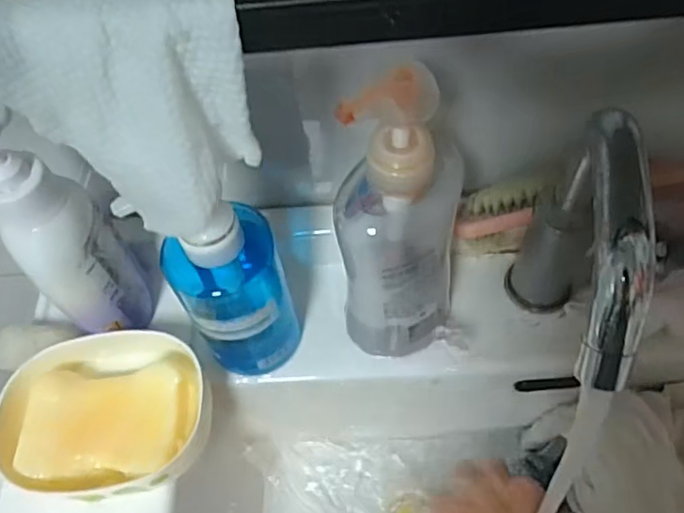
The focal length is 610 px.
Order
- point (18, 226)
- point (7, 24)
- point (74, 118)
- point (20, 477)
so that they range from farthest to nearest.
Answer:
point (20, 477) → point (18, 226) → point (74, 118) → point (7, 24)

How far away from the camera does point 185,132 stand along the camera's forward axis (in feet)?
0.70

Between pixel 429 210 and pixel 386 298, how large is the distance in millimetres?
63

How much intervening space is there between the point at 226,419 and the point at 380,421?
0.487 feet

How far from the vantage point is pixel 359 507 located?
1.696ft

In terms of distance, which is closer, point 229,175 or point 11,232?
point 11,232

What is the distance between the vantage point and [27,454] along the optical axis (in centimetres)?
40.3

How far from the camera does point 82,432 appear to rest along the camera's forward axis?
412mm

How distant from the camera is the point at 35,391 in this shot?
0.42 metres

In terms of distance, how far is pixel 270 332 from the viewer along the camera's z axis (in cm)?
43.1

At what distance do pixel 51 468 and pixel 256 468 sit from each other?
0.529 ft

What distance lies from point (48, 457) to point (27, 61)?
0.29 metres

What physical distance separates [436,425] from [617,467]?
6.15 inches

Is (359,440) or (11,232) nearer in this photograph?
(11,232)

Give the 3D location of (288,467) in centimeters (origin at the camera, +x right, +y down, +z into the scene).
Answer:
(-4.5, 18.0, 52.3)

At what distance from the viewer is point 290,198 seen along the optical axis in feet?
1.52

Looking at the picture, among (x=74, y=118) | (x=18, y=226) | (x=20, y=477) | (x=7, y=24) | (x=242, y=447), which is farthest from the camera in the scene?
(x=242, y=447)

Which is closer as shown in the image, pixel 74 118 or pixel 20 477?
pixel 74 118

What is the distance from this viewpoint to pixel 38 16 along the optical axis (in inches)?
7.69

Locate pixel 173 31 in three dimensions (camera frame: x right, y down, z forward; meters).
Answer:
(-0.053, -0.071, 0.194)

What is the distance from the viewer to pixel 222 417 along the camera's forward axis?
44.9cm

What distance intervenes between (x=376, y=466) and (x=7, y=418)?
288mm

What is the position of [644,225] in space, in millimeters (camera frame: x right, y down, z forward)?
(126, -13, 254)
